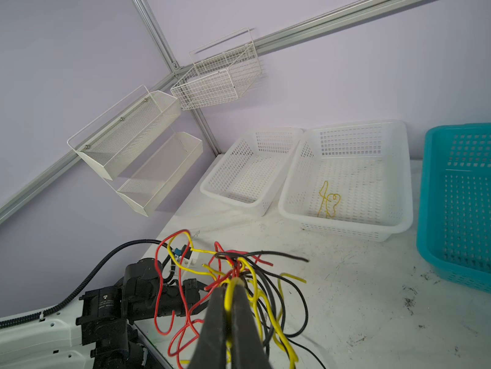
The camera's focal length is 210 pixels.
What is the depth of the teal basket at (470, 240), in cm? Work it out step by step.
Actual size ≈ 32.9 cm
Edges: (470, 124), (470, 287)
Size in the image = 287 − 124 = 163 px
Distance from the camera = focal length × actual size / size in the image = 210 × 32.9 / 163 = 42.4 cm
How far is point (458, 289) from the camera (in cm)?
37.2
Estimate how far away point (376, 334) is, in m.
0.38
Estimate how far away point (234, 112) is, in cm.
86.0
